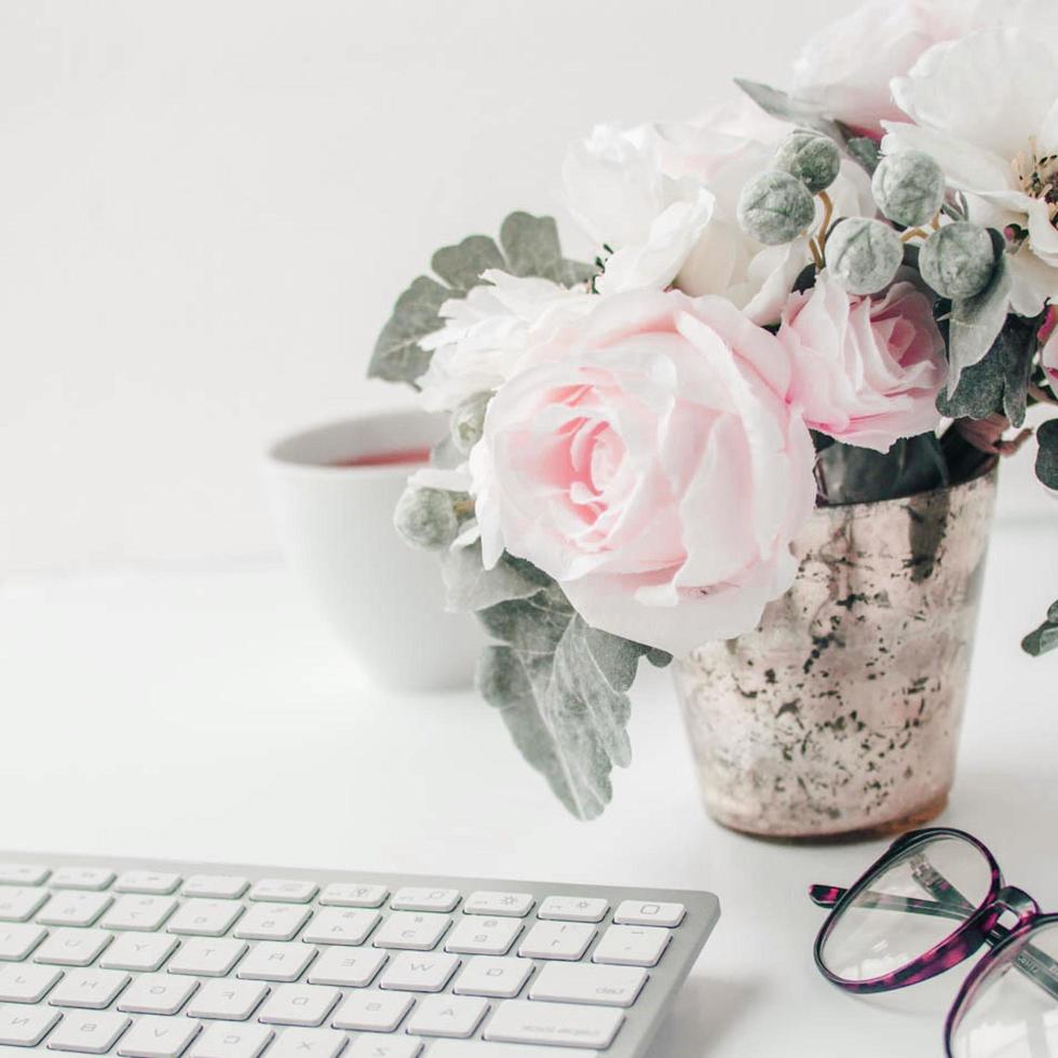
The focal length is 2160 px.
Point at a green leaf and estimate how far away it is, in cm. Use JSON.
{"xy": [561, 693], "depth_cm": 57.2}
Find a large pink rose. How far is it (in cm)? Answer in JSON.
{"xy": [651, 469], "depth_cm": 49.8}
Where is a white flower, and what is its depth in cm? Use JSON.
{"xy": [490, 334], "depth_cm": 54.0}
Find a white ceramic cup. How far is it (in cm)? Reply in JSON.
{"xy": [368, 551], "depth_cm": 74.2}
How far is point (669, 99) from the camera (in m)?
0.880
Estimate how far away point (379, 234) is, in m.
0.931
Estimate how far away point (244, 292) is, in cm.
95.6
